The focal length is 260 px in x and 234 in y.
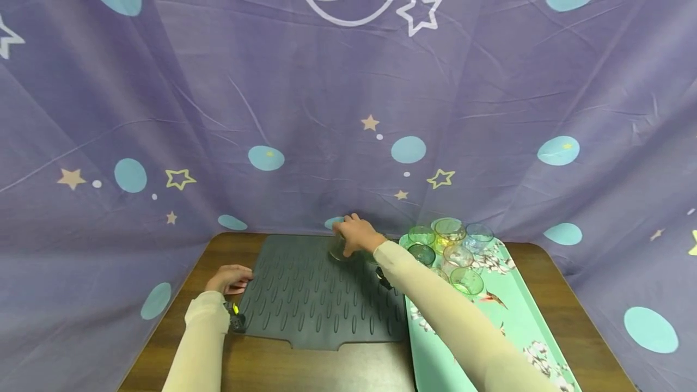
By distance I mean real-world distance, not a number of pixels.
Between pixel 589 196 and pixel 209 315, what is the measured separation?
83.4 cm

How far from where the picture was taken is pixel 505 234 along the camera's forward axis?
2.491 ft

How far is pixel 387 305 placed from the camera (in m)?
0.628

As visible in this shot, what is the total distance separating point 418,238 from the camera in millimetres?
765

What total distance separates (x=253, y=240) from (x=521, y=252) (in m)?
0.809

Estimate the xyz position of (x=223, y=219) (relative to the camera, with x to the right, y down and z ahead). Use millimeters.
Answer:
(-375, 72, 738)

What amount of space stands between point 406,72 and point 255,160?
1.149 ft

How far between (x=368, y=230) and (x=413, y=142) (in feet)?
0.750

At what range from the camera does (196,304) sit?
1.555 feet

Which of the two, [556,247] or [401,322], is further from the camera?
[556,247]

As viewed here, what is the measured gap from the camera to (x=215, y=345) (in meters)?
0.413

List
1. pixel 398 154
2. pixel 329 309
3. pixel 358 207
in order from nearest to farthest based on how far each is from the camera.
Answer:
pixel 398 154, pixel 329 309, pixel 358 207

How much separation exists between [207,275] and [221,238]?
0.129 meters

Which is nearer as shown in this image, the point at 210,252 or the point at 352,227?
the point at 352,227

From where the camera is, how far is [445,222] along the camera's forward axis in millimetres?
750

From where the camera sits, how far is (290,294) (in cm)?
64.6

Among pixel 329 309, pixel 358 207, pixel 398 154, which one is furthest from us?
pixel 358 207

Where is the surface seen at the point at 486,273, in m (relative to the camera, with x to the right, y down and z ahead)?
(0.353, 0.232, 0.700)

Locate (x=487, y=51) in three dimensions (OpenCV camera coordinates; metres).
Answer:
(0.203, -0.248, 0.400)

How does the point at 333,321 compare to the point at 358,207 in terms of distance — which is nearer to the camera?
the point at 333,321

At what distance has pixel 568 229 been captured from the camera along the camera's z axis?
0.678 metres

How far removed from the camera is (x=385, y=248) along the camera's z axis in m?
0.484

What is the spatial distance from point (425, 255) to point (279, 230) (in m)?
0.440
